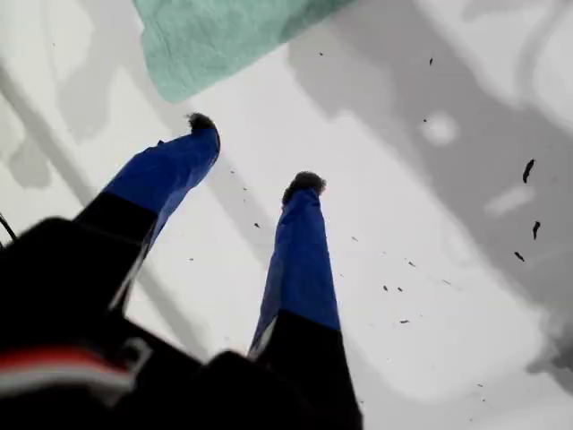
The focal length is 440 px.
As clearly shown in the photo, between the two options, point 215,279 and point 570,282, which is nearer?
point 570,282

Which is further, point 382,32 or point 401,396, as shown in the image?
point 401,396

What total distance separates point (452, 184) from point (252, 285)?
0.545 feet

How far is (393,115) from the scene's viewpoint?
205 millimetres

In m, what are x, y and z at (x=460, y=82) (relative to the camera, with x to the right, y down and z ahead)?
(0.073, -0.055, 0.183)

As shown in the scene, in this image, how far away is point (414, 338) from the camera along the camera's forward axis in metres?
0.270

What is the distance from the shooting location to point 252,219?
28.8cm

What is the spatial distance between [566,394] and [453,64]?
186mm

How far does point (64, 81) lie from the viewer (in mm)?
323

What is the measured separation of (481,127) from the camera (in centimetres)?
18.9

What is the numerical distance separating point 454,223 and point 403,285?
53mm

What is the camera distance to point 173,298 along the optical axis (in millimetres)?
386

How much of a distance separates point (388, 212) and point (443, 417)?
157mm

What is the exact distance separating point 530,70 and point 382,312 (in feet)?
0.515

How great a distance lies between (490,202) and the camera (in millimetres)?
204

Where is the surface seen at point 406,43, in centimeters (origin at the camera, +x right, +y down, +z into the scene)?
(5.1, -7.2, 18.6)

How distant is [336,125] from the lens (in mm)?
223

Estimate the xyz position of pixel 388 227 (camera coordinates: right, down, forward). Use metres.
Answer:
(0.056, 0.006, 0.237)

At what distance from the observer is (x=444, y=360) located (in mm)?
268

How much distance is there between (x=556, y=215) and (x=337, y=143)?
104 mm
